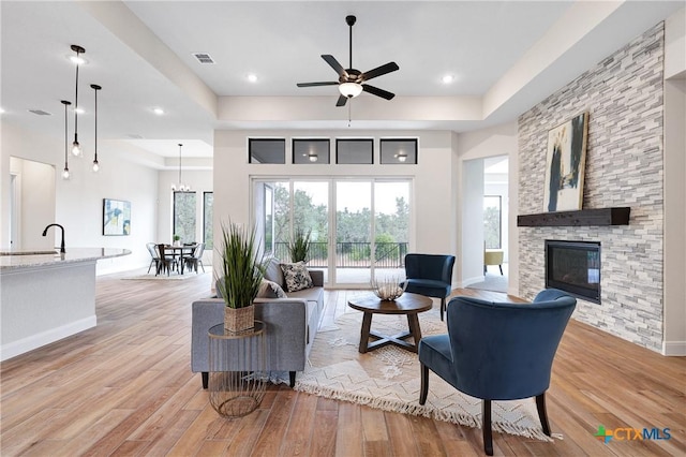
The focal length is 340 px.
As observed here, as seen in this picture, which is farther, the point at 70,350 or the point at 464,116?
the point at 464,116

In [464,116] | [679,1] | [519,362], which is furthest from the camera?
[464,116]

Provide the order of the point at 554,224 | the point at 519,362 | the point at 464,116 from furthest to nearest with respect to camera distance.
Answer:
the point at 464,116
the point at 554,224
the point at 519,362

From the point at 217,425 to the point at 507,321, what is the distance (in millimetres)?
1788

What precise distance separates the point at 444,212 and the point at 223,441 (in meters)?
5.46

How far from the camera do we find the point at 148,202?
1050cm

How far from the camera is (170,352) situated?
10.8ft

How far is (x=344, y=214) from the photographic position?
6.66 meters

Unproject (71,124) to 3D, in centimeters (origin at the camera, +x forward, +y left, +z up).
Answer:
(616, 494, 188)

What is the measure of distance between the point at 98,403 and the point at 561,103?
19.5ft

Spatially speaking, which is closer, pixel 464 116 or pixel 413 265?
pixel 413 265

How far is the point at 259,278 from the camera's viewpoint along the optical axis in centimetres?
242

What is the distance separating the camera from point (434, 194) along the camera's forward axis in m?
6.50

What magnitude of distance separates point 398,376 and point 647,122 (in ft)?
11.2

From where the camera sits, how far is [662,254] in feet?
10.4

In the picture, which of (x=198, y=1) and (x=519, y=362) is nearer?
(x=519, y=362)

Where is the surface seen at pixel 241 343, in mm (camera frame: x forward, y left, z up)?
(2434, 727, -827)

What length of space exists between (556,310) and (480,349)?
0.42m

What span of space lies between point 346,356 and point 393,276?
11.5 ft

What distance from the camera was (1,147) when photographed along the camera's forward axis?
20.2 feet

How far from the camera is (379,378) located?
8.79 feet

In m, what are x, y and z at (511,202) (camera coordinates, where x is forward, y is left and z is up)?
(5.93, -2.96, 0.46)

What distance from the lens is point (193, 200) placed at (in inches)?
435
